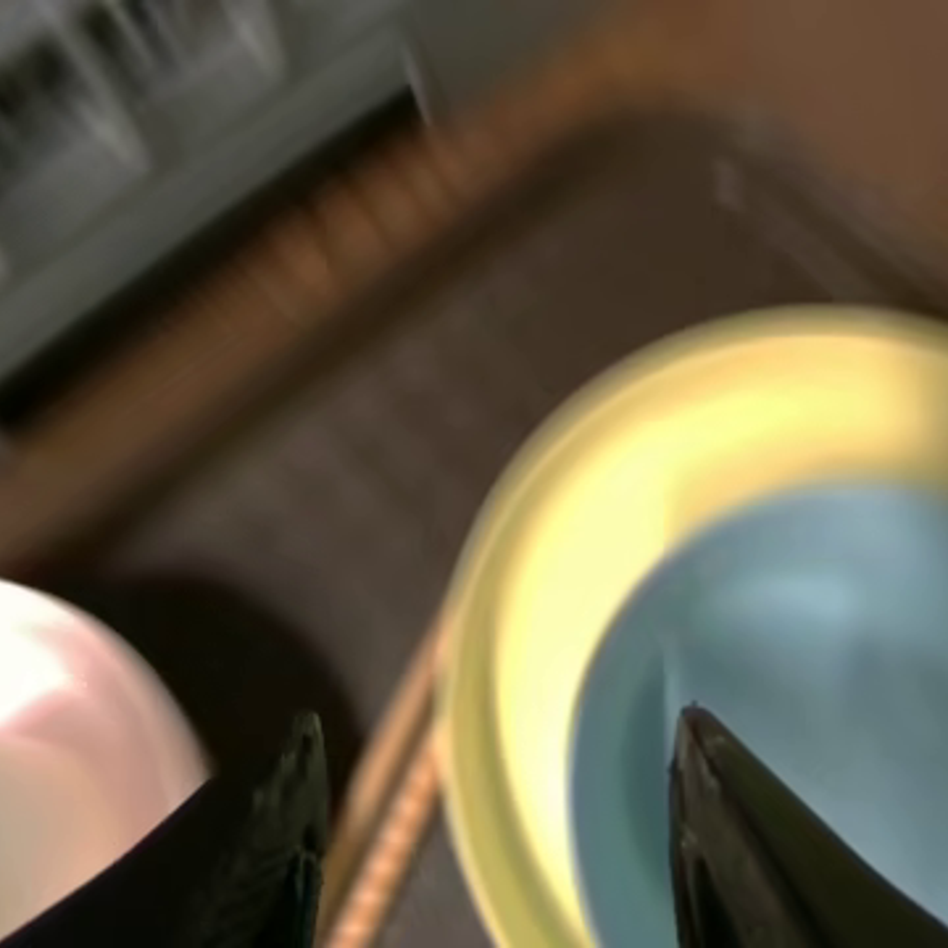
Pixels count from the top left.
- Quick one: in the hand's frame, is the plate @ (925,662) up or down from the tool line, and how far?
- down: 6.1 centimeters
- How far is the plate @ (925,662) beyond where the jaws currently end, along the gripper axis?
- about 10.3 centimeters
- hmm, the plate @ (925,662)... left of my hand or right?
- right
